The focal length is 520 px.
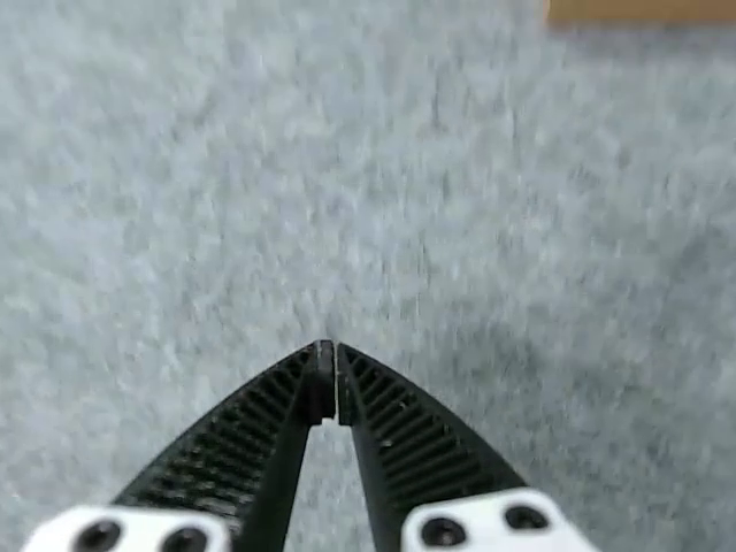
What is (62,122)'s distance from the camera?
23.6cm

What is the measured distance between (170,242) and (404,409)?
5.37 inches

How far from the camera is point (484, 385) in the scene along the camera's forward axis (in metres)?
0.173

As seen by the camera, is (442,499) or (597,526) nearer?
(442,499)

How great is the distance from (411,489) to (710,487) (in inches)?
4.91

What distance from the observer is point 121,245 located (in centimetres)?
20.9

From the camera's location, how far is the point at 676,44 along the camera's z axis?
207 mm

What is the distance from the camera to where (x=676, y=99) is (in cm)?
19.9

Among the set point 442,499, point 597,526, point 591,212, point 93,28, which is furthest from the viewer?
point 93,28

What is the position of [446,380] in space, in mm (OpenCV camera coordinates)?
(31, 37, 175)

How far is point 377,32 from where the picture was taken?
0.755ft

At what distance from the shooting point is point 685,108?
19.7cm

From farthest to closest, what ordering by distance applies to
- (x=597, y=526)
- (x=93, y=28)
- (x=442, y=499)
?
(x=93, y=28)
(x=597, y=526)
(x=442, y=499)

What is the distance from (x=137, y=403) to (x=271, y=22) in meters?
0.175

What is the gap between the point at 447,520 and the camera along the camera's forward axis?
0.075 m

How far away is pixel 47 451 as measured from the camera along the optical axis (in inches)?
7.27

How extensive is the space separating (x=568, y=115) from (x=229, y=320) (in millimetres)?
151

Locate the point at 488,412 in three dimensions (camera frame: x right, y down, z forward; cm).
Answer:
(4.4, 4.6, 17.1)

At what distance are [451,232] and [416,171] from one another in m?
0.029

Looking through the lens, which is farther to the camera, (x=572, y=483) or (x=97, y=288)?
(x=97, y=288)

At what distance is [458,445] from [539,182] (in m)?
0.130

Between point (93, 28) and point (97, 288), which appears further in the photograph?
point (93, 28)

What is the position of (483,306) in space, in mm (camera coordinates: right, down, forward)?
(45, 13, 182)
